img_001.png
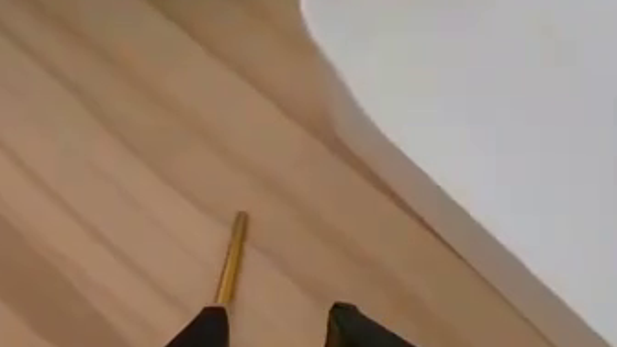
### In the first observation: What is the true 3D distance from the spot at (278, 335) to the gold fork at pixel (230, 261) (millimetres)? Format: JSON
{"value_mm": 35}

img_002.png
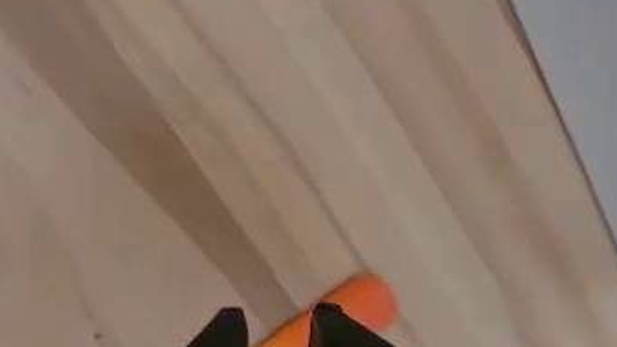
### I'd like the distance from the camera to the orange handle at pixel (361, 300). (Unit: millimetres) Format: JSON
{"value_mm": 205}

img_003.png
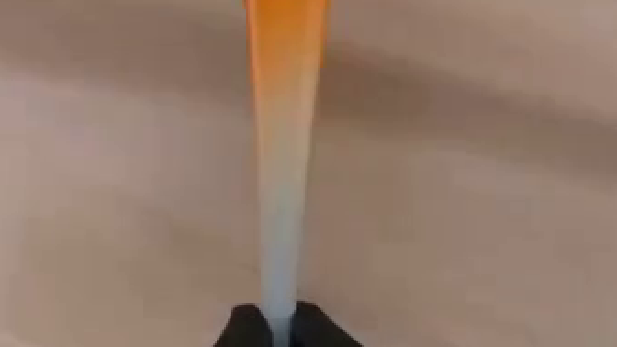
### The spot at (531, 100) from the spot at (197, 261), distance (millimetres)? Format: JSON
{"value_mm": 82}

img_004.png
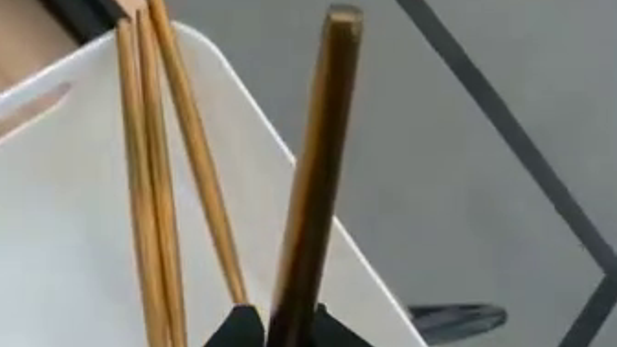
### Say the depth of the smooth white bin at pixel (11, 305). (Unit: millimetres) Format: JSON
{"value_mm": 217}

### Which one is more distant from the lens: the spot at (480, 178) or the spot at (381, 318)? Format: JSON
{"value": "spot at (480, 178)"}

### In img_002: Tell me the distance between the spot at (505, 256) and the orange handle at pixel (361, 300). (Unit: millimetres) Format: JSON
{"value_mm": 56}

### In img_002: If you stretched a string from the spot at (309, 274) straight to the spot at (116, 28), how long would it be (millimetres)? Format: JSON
{"value_mm": 101}

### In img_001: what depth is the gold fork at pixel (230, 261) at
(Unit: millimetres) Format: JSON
{"value_mm": 239}

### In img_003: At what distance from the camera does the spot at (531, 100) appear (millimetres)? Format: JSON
{"value_mm": 134}

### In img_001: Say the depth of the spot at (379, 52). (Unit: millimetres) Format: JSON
{"value_mm": 258}

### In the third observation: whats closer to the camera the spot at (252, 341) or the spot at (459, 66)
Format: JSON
{"value": "spot at (252, 341)"}

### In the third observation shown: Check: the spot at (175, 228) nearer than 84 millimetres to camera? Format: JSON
{"value": false}

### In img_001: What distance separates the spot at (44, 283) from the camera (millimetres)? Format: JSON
{"value_mm": 238}

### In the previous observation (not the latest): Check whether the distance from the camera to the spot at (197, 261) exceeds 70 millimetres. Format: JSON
{"value": true}

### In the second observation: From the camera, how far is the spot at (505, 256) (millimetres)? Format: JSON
{"value_mm": 222}

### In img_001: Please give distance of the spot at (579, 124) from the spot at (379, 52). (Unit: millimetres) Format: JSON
{"value_mm": 83}

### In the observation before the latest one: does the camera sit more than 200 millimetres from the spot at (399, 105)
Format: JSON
{"value": false}

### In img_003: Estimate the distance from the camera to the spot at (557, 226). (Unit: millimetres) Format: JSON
{"value_mm": 135}

